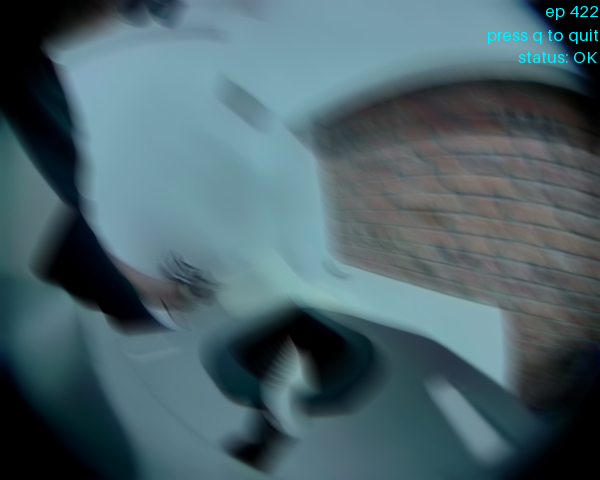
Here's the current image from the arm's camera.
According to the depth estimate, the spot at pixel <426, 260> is 41 cm from the camera.
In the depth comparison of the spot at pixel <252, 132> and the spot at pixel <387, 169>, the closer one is the spot at pixel <387, 169>.
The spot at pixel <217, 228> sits 55 cm from the camera.
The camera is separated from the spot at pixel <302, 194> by 61 cm.
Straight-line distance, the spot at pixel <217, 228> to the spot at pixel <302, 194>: 40 cm.
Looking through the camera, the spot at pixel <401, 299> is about 42 cm away.
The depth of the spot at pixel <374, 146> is 42 cm.
